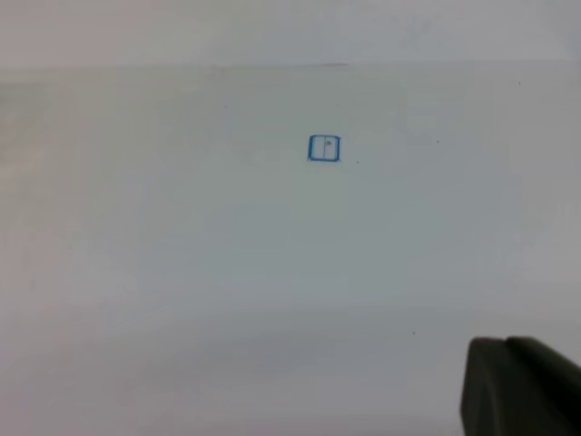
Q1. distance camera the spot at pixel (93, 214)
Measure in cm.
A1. 35.5

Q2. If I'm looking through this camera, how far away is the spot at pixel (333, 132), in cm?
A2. 44.4

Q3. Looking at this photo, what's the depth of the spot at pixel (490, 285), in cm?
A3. 33.2

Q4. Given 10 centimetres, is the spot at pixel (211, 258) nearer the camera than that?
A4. no

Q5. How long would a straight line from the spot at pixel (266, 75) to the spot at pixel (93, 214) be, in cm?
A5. 22.8

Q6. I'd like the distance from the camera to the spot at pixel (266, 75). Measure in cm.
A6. 50.7

